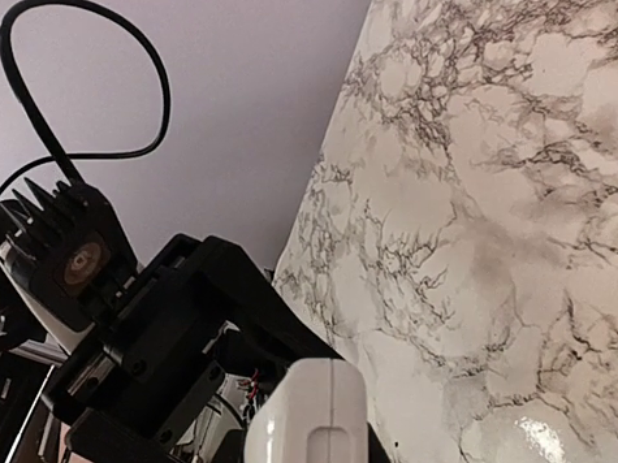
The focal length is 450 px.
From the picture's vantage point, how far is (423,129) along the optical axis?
1.189 ft

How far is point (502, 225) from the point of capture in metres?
0.239

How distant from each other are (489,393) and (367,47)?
491 millimetres

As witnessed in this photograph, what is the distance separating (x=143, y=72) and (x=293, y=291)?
1.353 ft

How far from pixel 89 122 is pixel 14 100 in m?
0.144

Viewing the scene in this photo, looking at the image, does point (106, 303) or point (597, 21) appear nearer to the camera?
point (106, 303)

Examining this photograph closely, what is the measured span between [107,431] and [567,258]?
208mm

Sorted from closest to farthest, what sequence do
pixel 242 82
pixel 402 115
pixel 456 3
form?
pixel 456 3 → pixel 402 115 → pixel 242 82

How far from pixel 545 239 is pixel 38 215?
0.214 metres

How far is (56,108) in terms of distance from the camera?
633 mm

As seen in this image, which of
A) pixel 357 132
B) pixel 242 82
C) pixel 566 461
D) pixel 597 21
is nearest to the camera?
pixel 566 461

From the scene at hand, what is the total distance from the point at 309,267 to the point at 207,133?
293mm

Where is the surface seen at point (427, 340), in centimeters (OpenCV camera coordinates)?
(7.7, 7.0, 27.8)

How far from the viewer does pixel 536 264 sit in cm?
20.4

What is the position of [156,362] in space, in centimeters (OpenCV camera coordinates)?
(-6.2, 5.4, 17.1)

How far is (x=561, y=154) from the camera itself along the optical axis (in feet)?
0.669

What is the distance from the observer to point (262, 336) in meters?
0.185

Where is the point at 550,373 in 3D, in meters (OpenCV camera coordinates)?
(0.109, 0.064, 0.175)

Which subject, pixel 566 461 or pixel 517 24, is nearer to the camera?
pixel 566 461

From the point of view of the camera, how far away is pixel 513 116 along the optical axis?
0.249 m

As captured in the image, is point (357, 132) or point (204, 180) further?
point (204, 180)

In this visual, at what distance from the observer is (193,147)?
0.700 metres

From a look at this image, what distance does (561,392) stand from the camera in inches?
6.56
